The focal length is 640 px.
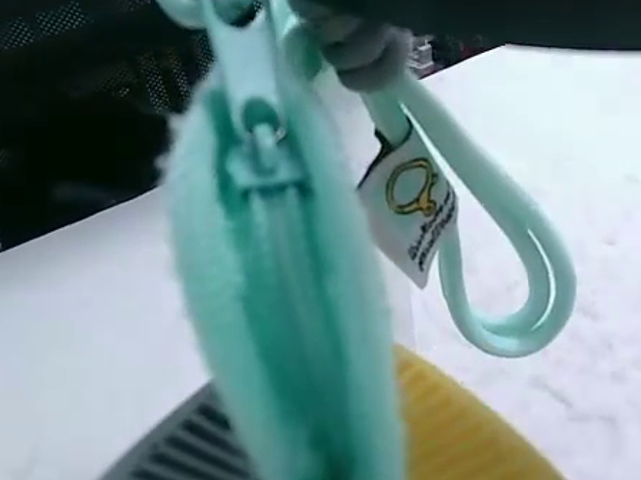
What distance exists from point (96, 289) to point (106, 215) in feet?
0.29

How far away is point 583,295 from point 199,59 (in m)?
0.42

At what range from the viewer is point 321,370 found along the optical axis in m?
0.09

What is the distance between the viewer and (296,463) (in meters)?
0.09

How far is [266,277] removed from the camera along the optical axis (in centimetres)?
9.2

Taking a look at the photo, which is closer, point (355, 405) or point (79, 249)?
point (355, 405)

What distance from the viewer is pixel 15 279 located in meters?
0.47

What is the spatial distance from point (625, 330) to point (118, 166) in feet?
1.67

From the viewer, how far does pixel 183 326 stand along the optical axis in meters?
0.39

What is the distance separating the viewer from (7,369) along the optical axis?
39.6 centimetres

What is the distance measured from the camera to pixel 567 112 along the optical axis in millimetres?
481

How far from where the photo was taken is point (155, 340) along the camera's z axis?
15.24 inches

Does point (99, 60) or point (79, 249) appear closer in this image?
point (79, 249)

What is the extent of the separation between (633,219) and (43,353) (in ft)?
1.18

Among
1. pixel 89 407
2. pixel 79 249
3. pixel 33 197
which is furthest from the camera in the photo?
pixel 33 197

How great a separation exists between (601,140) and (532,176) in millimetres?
63

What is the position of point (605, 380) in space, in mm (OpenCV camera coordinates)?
(133, 66, 297)

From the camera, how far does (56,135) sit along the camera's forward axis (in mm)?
617

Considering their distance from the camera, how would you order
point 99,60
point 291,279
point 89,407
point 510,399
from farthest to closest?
point 99,60
point 89,407
point 510,399
point 291,279

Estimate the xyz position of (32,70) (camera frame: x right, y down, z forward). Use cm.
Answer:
(-24.0, -14.2, 55.5)

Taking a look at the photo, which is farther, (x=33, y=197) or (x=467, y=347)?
(x=33, y=197)

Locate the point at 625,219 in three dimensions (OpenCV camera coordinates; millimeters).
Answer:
(184, -12, 378)

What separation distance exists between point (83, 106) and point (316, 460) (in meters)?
0.57
